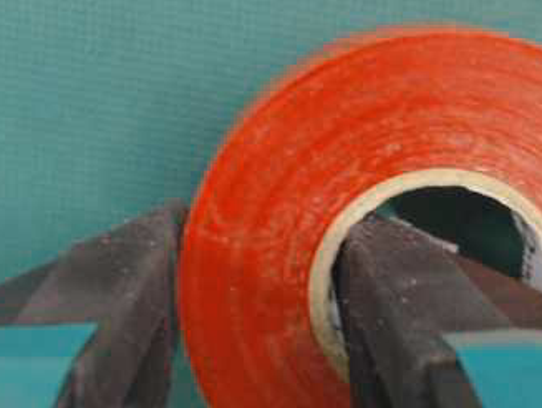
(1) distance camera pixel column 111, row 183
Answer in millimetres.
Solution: 167mm
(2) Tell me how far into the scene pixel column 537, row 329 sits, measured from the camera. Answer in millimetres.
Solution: 104mm
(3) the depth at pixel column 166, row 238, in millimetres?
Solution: 144mm
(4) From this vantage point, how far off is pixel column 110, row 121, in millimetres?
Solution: 165mm
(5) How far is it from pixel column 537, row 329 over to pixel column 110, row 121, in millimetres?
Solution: 84mm
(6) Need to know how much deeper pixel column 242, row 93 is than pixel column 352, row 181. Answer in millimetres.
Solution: 30mm
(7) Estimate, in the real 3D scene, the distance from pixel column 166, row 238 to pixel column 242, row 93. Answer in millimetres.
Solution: 31mm
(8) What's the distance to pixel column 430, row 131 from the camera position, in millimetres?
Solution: 132mm
